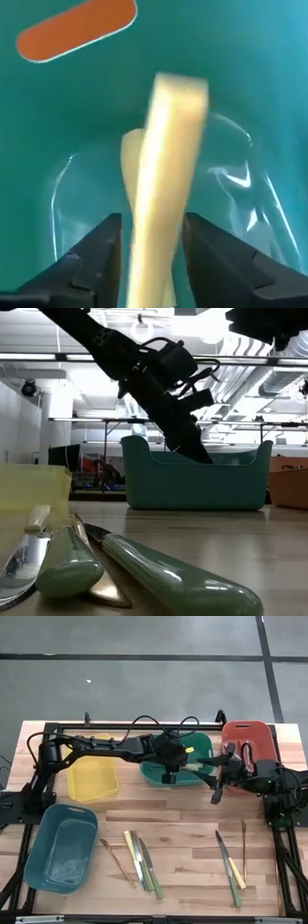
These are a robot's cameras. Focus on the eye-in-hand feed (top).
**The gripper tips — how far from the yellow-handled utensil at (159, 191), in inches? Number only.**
0.7

